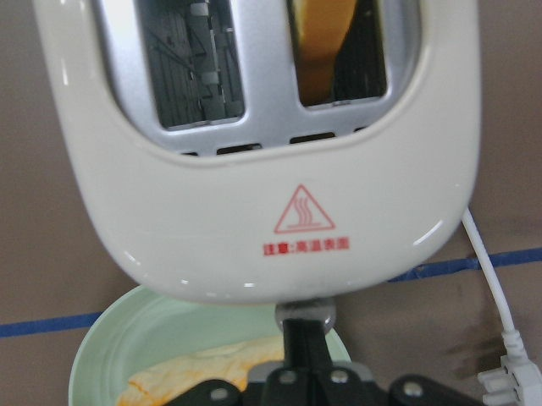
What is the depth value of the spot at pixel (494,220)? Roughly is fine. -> 275 mm
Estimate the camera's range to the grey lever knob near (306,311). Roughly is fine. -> 142 mm
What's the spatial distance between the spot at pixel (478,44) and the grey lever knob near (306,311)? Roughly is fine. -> 100 mm
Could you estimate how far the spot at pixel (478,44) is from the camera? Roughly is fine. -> 110 mm
